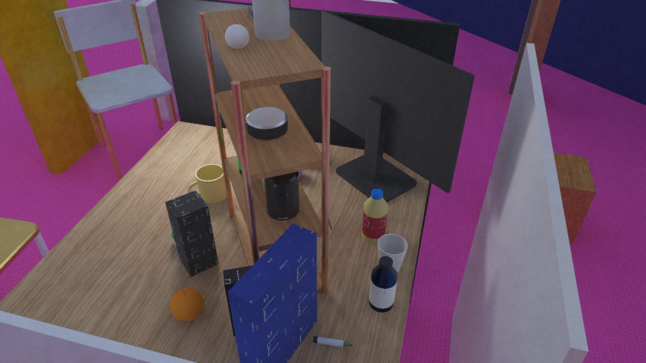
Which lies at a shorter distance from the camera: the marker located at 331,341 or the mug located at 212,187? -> marker
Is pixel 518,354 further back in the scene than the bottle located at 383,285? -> No.
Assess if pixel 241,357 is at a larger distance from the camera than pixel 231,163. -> No.
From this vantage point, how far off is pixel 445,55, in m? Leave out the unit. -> 1.43
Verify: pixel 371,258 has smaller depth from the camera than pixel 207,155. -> Yes.
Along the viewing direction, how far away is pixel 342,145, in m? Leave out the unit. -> 1.71
